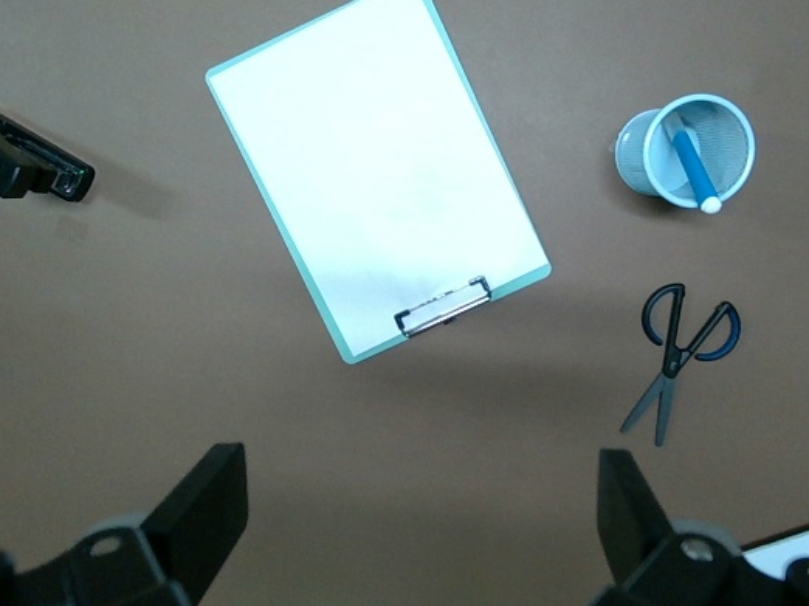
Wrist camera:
Q: How far does the arm still need to advance before the fingertips are even with the clipboard at (355, 118)? Round it. Answer in a sentence.
A: Projected onto the approach axis, the distance from the fingertips to the clipboard at (355, 118) comes to 42 cm.
Q: Do you need to move left to be aligned with the clipboard at (355, 118)?
A: Yes.
Q: Identify whether the end effector should move up or down in the wrist image to point at the clipboard at (355, 118). Answer in a sentence.
A: To point straight at the clipboard at (355, 118), the robot's hand shifts in its camera picture up.
